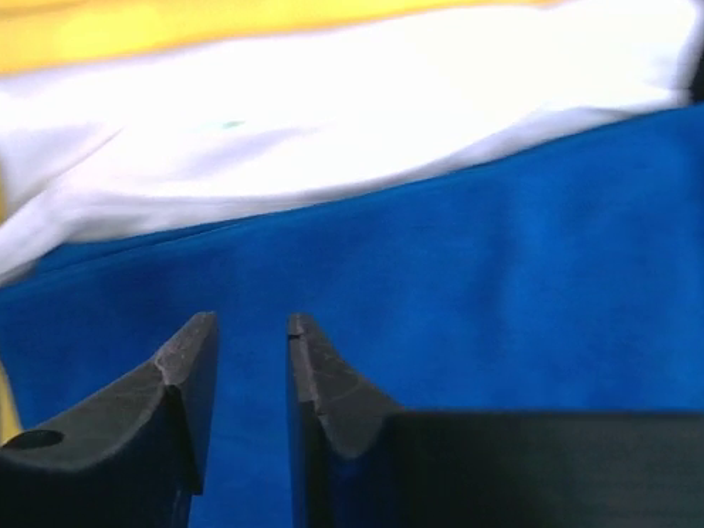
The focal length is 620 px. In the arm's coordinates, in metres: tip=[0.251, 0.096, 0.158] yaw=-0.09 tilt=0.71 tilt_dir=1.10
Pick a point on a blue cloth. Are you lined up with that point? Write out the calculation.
Blue cloth: pixel (552, 278)
Where the gripper would land, going straight down: (209, 280)
Offset right in the image ≈ 0.126 m
Offset up in the image ≈ -0.009 m
Image right, in the arm's axes = (cos(yaw), sin(yaw)) = (cos(-0.09), sin(-0.09)) = (0.996, -0.090)
Image up, in the arm's axes = (-sin(yaw), cos(yaw)) = (0.090, 0.996)
Move = offset right * image right + offset up * image up = 0.126 * (0.996, -0.090) + (-0.009) * (0.090, 0.996) = (0.125, -0.020) m
Target = tip + move = (0.251, 0.096) + (0.125, -0.020) = (0.376, 0.076) m
Length of the move = sqrt(0.125^2 + (-0.020)^2) = 0.127 m
Lined up (within 0.02 m)? 0.127 >= 0.02, so no
